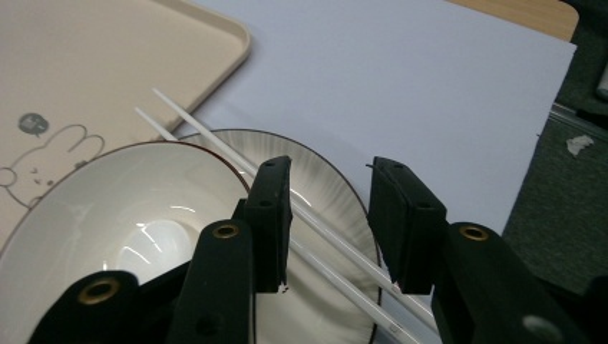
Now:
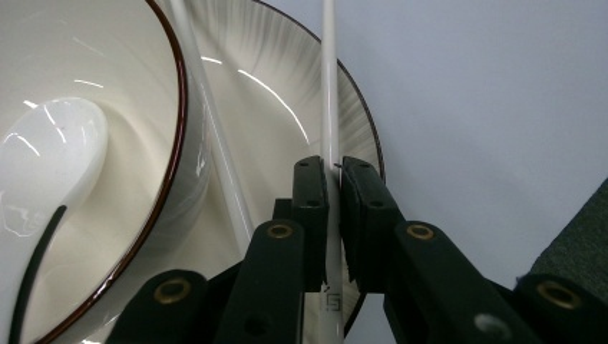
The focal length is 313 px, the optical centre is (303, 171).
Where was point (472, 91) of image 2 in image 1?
[416, 152]
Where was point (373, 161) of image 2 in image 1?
[362, 216]
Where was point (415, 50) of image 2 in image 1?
[370, 134]
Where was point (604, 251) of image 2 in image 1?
[596, 248]
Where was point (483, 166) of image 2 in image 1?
hidden
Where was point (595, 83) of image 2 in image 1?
[493, 130]
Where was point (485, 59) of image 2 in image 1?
[418, 129]
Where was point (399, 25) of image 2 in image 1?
[355, 119]
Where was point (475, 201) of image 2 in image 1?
hidden
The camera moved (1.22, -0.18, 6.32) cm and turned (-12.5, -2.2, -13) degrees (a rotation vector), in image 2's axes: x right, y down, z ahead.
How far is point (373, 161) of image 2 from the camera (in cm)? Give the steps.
In image 1: (362, 216)
Lens distortion: small
With the camera's turn undone = (362, 216) rotated by (12.5, 2.2, 13) degrees = (370, 161)
Disparity in x = 370 - 373 = -3 px, too small to triangulate
Depth ≈ 10.0 cm
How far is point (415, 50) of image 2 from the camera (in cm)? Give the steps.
In image 1: (370, 134)
Lens distortion: small
With the camera's turn undone = (370, 134) rotated by (12.5, 2.2, 13) degrees = (401, 80)
Disparity in y = 80 - 50 = 30 px
Pixels from centre = 80 - 171 = -91 px
Depth = (focal length × move down - pixels from centre × move ahead) / disparity = (313 × (-0.18) - (-91) × 6.32) / 30 = (-56.34 - (-575.12)) / 30 = 518.78 / 30 = 17.3 cm
